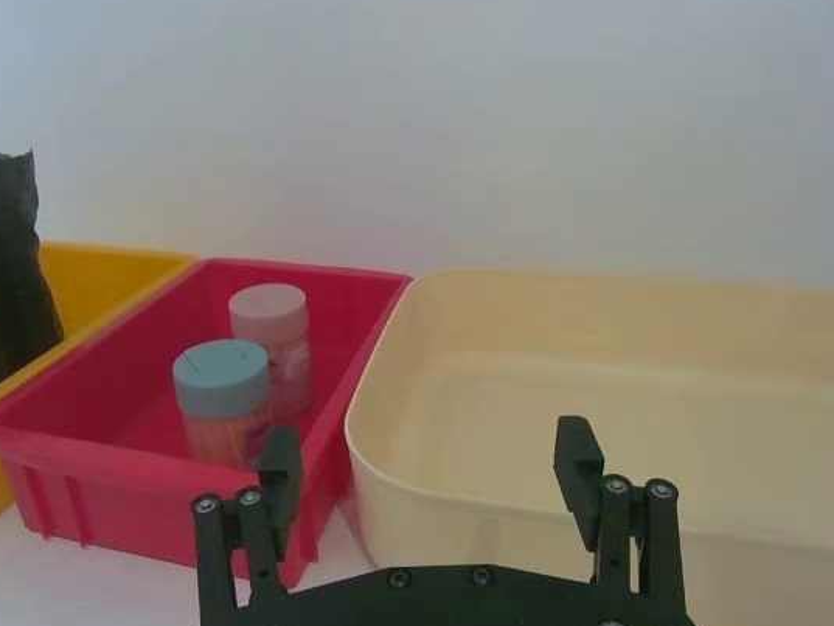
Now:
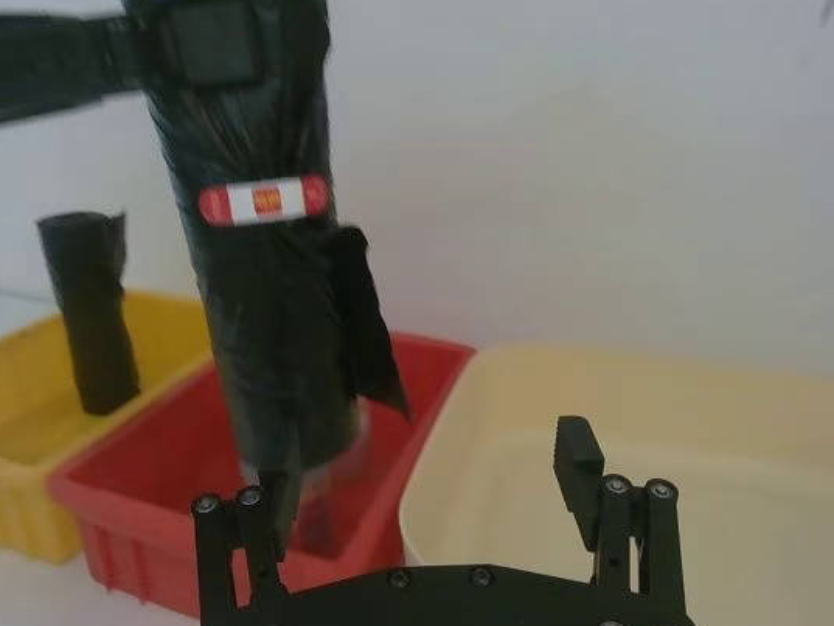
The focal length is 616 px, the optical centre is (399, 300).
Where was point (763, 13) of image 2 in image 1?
out of view
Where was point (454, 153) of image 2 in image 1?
[380, 78]
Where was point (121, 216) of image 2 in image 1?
[28, 156]
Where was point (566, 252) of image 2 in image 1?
[496, 176]
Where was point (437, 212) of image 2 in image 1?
[365, 141]
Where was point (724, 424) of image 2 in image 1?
[652, 334]
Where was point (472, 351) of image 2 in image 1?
[408, 279]
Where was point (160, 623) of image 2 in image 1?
[105, 563]
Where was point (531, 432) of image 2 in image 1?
[470, 356]
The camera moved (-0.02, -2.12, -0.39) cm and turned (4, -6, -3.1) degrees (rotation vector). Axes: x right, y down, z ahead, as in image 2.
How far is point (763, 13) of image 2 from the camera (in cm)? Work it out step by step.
Match in image 1: out of view, so can't triangulate
Depth ~ 39.8 cm
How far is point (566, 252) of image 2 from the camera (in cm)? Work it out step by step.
Match in image 1: (496, 176)
Lens distortion: small
Without the rotation = (496, 176) rotated by (-4, 6, 3.1) degrees = (567, 225)
Shift in y = 225 - 252 = -27 px
Pixels from centre = 225 - 300 = -75 px
Depth = (focal length * move down - pixels from centre * move ahead) / shift = (616 * (-2.12) - (-75) * (-0.39)) / (-27) = (-1305.92 - 29.25) / (-27) = -1335.17 / (-27) = 49.5 cm
